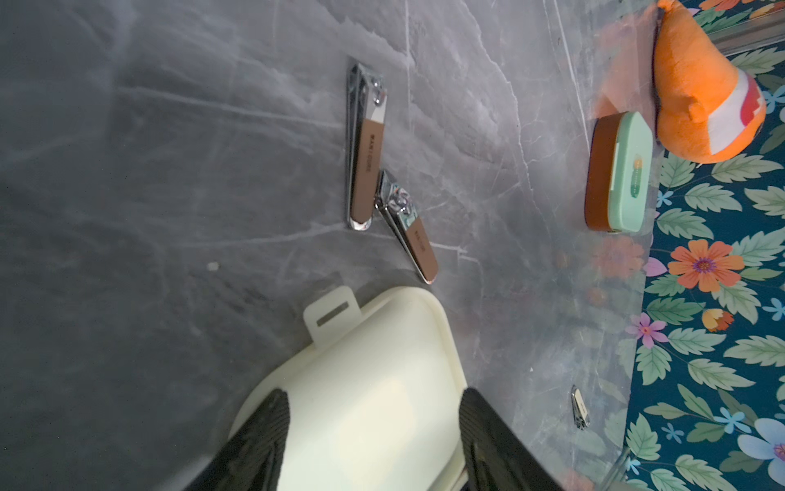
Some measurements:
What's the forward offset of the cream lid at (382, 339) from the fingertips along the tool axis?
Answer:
Still 33 millimetres.
